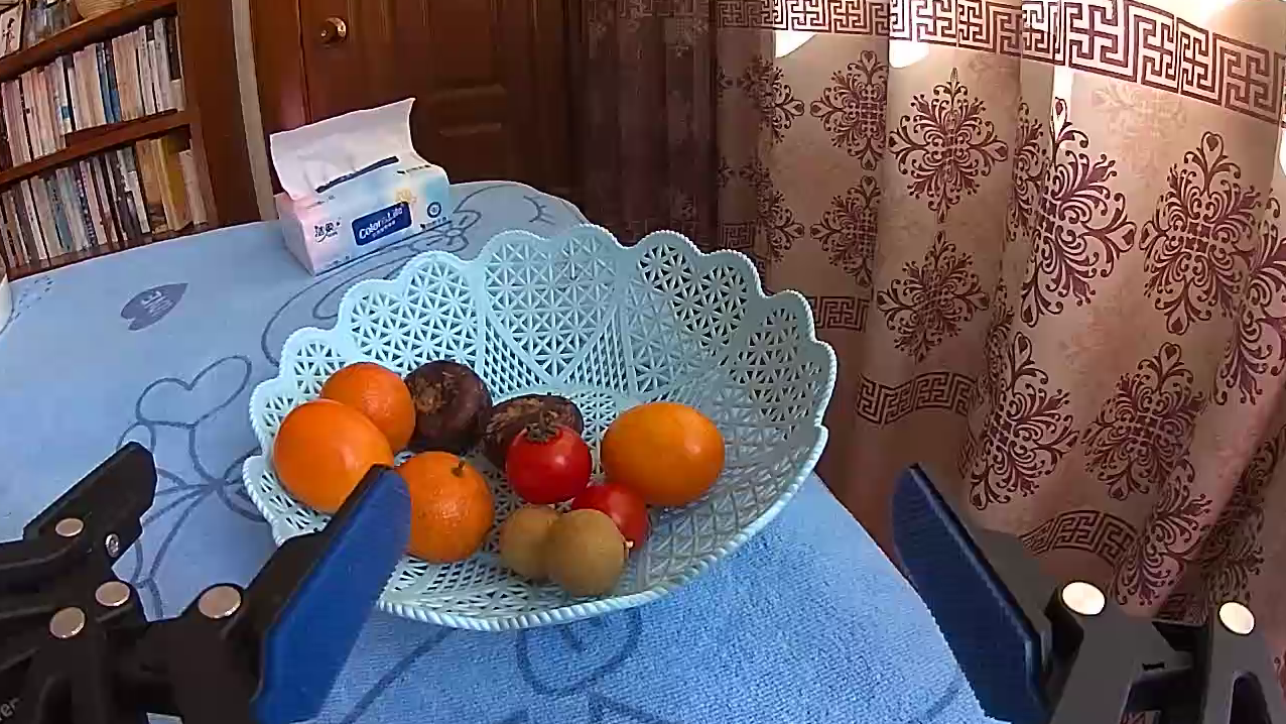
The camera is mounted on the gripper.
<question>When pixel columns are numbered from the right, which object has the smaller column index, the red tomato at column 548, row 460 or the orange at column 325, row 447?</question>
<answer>the red tomato</answer>
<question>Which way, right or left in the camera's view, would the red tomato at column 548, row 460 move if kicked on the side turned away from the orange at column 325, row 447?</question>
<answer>left</answer>
